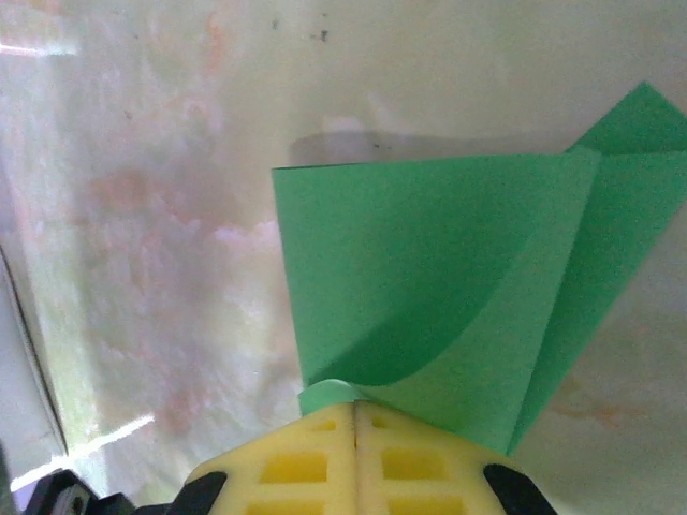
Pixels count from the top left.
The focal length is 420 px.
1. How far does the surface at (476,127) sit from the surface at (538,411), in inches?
Approximately 2.2 inches.
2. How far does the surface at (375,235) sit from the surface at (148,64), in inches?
Approximately 4.3 inches.
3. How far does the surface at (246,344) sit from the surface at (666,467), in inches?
Approximately 4.6 inches.
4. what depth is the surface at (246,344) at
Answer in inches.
Approximately 5.8 inches.
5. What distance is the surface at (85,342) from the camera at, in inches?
Approximately 11.1 inches.
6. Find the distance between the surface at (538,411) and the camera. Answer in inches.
Approximately 3.2 inches.
